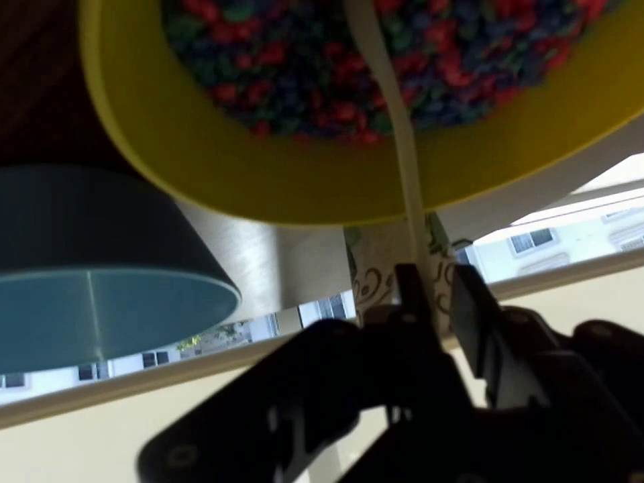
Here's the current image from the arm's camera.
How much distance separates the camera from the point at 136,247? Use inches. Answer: Looks like 8.0 in.
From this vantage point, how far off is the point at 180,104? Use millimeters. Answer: Somewhere near 145 mm.
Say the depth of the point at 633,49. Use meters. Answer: Its depth is about 0.153 m.
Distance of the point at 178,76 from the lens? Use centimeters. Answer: 14.3 cm from the camera.
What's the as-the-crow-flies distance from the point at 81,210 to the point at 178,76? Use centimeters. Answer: I'd say 9.3 cm.
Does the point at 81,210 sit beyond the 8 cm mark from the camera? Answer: Yes.
